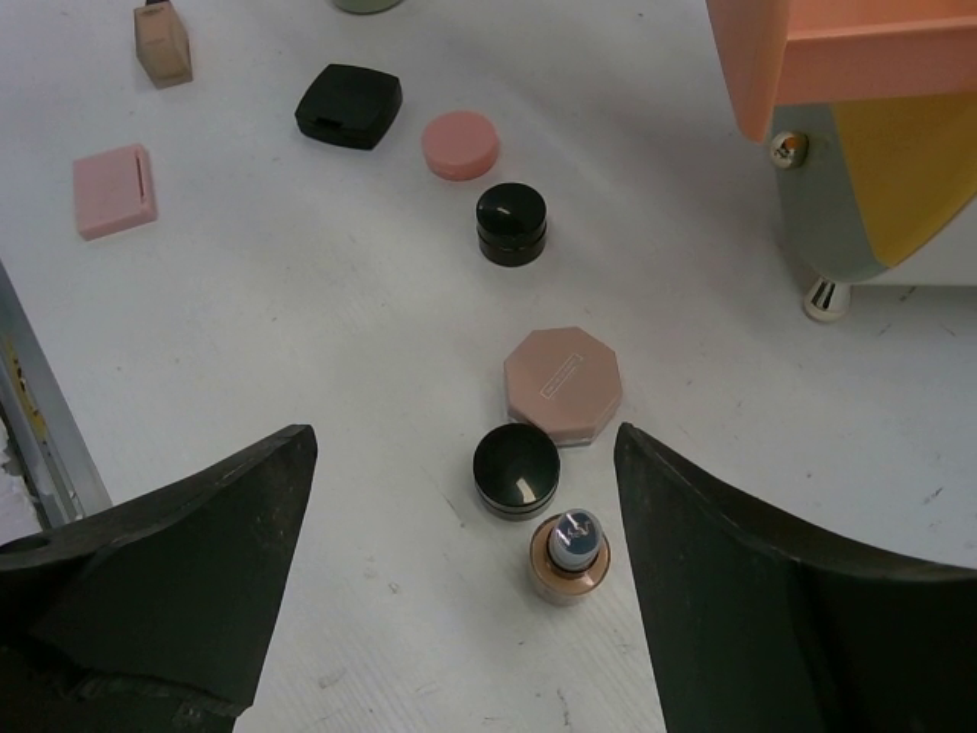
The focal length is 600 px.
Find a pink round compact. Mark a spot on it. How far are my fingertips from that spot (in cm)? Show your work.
Where the fingertips would meet: pixel (463, 442), depth ≈ 14.9 cm
Pink round compact: pixel (460, 141), depth ≈ 43.2 cm
Forward = object depth - fingertip depth = 43.2 - 14.9 = 28.3 cm
Right of the fingertips ≈ -1.5 cm
Down from the fingertips ≈ -18.6 cm
Distance = √(forward² + right² + down²) = √(28.3² + (-1.5)² + (-18.6)²) = 33.9 cm
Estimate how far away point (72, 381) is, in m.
0.379
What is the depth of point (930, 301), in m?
0.376
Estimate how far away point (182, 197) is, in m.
0.443
